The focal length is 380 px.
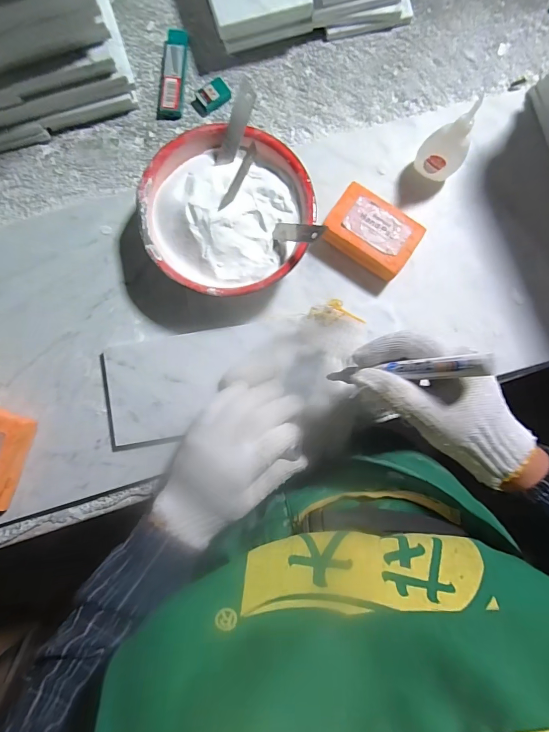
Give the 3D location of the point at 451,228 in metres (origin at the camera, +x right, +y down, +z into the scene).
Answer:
(0.194, -0.150, 0.418)

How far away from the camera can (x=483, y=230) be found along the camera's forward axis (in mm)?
418

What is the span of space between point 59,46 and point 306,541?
49.0 centimetres

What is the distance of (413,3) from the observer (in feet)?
1.462

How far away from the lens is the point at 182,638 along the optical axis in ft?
0.704

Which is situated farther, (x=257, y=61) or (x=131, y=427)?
(x=257, y=61)

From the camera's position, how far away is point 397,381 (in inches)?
10.93

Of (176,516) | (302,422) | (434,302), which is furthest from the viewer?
(434,302)

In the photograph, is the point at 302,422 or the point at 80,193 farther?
the point at 80,193

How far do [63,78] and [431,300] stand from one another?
0.443m

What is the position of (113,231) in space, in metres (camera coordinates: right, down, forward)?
(-0.175, -0.146, 0.414)

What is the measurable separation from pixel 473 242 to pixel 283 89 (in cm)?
27.6

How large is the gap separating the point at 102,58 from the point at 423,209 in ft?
1.188

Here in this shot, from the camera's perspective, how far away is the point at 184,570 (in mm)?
320

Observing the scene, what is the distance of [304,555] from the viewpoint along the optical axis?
0.838ft

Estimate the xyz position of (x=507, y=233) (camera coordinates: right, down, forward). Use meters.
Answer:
(0.260, -0.148, 0.426)

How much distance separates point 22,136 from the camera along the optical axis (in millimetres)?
417

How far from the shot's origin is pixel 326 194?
0.415m

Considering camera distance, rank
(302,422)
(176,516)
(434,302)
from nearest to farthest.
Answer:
(176,516) < (302,422) < (434,302)

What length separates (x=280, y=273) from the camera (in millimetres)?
363

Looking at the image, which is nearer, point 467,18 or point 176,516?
point 176,516

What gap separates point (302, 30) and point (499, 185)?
0.285 m

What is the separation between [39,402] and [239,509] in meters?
0.241
